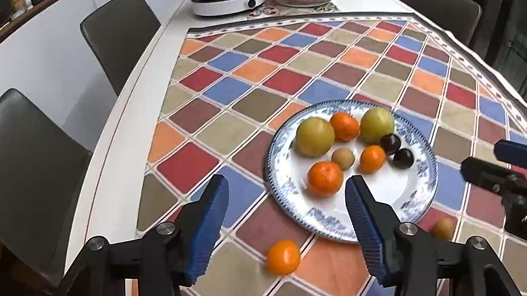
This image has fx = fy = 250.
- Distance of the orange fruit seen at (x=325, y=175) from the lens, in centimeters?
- Around 26.1 cm.
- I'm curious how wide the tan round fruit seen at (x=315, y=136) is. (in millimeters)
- Around 47 mm across.
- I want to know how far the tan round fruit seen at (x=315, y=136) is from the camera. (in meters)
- That's 0.298 m.
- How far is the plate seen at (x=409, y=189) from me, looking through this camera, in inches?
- Around 10.6 in.
